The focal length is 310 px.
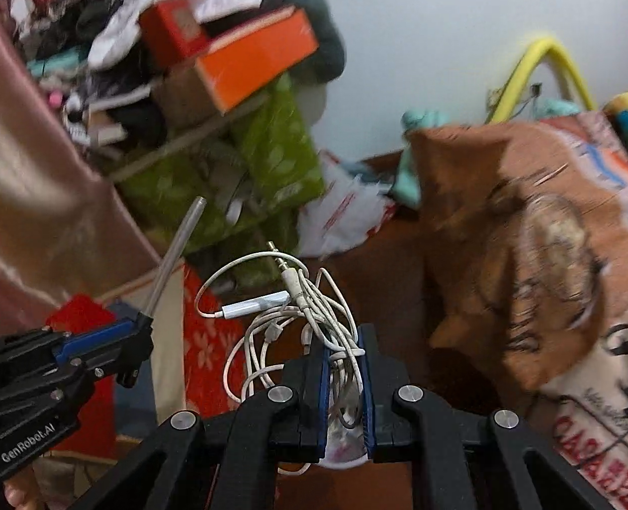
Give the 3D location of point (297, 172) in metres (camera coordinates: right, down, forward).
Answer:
(-0.034, -0.170, 0.621)

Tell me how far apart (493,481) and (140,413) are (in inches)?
21.61

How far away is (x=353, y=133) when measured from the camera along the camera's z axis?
1072 mm

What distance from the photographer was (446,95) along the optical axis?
38.34 inches

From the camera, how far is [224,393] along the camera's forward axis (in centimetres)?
58.4

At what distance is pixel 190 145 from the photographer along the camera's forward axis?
51.8 centimetres

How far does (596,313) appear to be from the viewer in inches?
9.25

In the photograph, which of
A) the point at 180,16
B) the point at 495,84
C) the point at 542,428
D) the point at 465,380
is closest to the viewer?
the point at 542,428

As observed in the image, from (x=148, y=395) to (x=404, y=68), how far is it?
1.159 meters

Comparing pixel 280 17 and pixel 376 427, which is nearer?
pixel 376 427

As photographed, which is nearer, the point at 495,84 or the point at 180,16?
the point at 180,16

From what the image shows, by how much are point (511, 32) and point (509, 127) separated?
0.859 meters

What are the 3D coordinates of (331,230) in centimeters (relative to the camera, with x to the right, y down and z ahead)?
(5.1, -7.4, 93.7)

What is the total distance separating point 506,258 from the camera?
1.027 ft

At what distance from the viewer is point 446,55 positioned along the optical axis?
0.855 meters

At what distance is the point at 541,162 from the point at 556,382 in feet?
0.948

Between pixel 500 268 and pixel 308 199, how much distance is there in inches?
17.44

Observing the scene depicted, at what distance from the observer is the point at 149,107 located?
17.49 inches

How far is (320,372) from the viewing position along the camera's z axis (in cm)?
9.0

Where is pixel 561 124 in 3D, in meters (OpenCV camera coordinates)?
(0.497, -0.270, 0.440)

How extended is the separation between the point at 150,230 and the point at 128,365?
1.918ft

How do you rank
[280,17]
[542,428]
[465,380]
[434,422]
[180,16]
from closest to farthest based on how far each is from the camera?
[434,422]
[542,428]
[180,16]
[280,17]
[465,380]

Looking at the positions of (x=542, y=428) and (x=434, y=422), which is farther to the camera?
(x=542, y=428)
